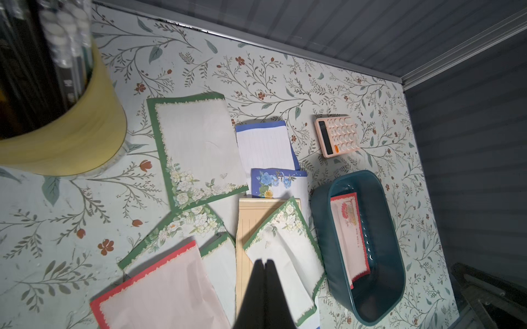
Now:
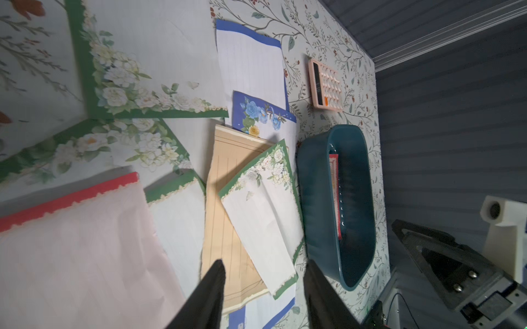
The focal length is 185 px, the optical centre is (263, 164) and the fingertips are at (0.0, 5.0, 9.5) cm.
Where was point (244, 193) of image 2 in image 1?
[263, 243]
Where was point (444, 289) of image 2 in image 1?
out of view
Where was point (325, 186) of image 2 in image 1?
[332, 231]
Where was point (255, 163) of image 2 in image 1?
[270, 219]
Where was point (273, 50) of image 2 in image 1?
[279, 129]
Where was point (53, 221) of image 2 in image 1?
[159, 271]
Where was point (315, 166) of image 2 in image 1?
[323, 214]
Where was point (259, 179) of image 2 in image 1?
[275, 231]
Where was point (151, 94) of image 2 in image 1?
[200, 190]
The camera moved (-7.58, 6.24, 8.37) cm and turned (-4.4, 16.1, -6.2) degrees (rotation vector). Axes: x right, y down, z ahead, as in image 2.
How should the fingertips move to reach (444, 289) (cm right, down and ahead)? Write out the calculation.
In image 1: out of view, so can't triangulate
Depth ≈ 21.2 cm
Right of the camera ≈ 20.9 cm
Down from the camera ≈ 13.5 cm
Offset = (right, down, depth) - fingertips = (20.9, 13.5, 21.2) - (0.0, 5.0, 9.5) = (20.9, 8.5, 11.7) cm
Between the fingers? no
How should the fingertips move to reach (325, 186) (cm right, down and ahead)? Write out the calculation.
In image 1: (332, 231)
Lens distortion: small
With the camera's turn undone = (332, 231) rotated by (4.4, -16.1, 6.2) degrees = (270, 216)
Disparity in x = 270 - 325 = -55 px
Pixels from centre = 270 - 263 = 7 px
Depth = (focal length · move right - pixels from centre · move ahead) / disparity = (185 · (-7.58) - 7 · 8.37) / (-55) = (-1402.3 - 58.59) / (-55) = -1460.89 / (-55) = 26.6 cm
Right of the camera ≈ 9.0 cm
Down from the camera ≈ 3.0 cm
Offset = (right, down, depth) - fingertips = (9.0, 3.0, 26.6) - (0.0, 5.0, 9.5) = (9.0, -2.0, 17.1) cm
Between the fingers? no
